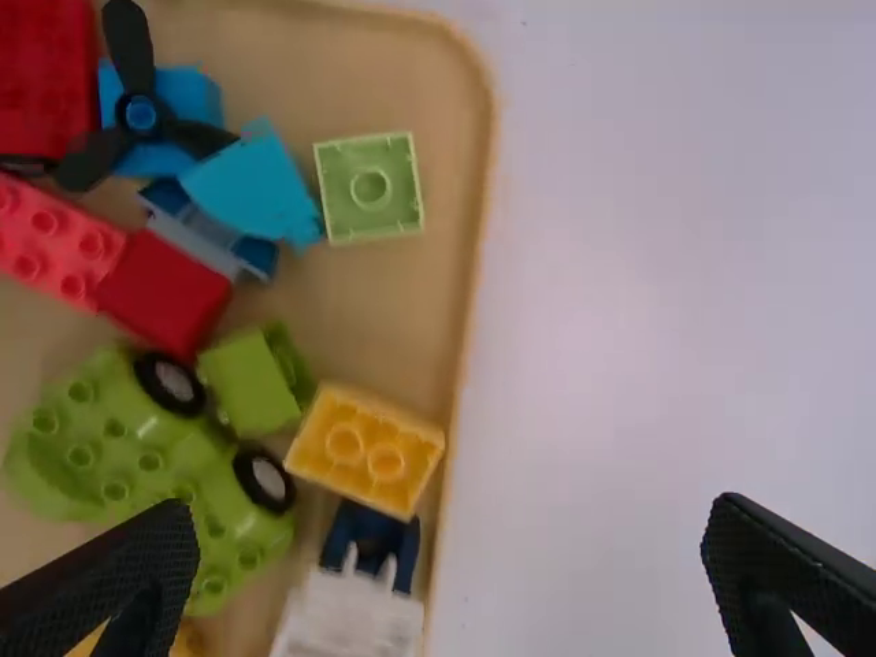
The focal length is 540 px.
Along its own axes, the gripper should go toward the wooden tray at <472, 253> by one centimetre right and one centimetre up.
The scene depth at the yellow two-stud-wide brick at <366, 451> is nineteen centimetres.
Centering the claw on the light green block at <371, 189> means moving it three centimetres left and four centimetres up.
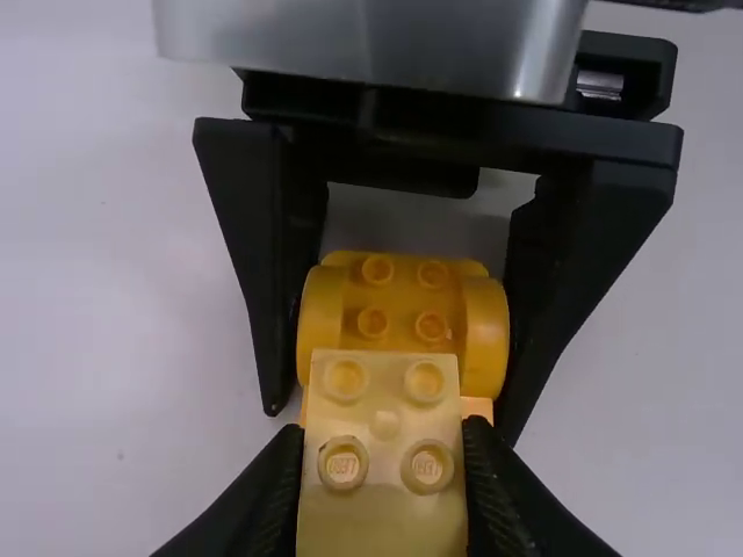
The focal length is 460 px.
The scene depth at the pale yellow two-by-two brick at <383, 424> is nine centimetres.
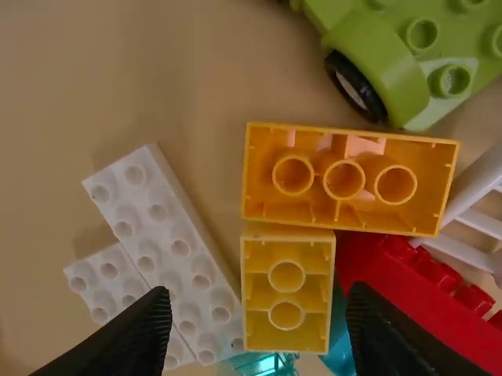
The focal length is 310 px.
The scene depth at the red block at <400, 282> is ten centimetres.
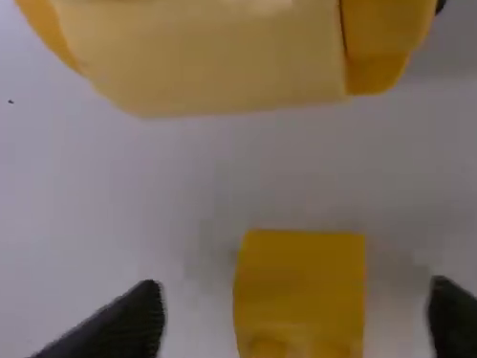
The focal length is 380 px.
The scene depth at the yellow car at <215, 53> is four centimetres.
